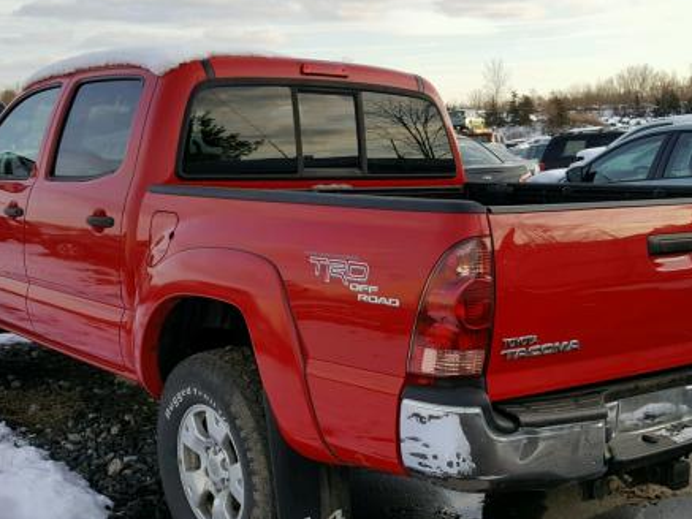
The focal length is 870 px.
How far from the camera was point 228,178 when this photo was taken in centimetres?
380

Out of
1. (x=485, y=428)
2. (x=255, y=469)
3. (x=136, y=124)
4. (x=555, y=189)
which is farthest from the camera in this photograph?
(x=555, y=189)

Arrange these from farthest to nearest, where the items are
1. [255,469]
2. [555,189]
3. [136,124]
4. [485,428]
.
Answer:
1. [555,189]
2. [136,124]
3. [255,469]
4. [485,428]

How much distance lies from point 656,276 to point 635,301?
0.12 metres

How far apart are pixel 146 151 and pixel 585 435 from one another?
2076mm

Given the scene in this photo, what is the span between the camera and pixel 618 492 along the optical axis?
13.1ft

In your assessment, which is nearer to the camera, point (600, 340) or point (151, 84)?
point (600, 340)

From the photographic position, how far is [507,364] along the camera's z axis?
2.50m

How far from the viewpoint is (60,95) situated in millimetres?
4387

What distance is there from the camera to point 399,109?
459cm

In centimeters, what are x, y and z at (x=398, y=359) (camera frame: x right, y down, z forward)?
(15, 29, 249)

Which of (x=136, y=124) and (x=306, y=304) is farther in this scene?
(x=136, y=124)

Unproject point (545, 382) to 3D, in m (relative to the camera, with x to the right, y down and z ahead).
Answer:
(0.59, 0.37, 2.60)

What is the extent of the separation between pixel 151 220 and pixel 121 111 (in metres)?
0.73

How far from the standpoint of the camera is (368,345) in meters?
2.56

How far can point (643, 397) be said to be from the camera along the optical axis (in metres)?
2.77

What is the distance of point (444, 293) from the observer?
2.40 metres

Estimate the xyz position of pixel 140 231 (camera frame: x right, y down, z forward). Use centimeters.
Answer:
(-83, -11, 352)

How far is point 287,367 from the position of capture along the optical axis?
2.80 m

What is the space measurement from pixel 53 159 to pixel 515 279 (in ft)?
8.98

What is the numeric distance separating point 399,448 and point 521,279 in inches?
23.5

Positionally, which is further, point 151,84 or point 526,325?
point 151,84

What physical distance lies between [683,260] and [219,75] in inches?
80.5
